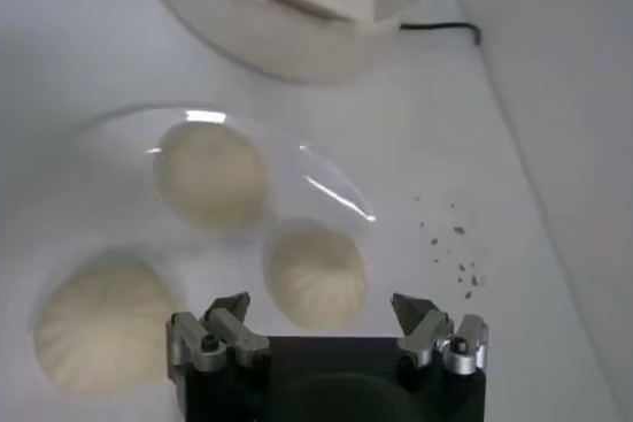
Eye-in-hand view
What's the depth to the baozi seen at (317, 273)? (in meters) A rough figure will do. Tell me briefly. In this image, the depth of the baozi seen at (317, 273) is roughly 0.30 meters.
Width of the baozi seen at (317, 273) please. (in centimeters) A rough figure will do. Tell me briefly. The real width of the baozi seen at (317, 273) is roughly 8 centimeters.
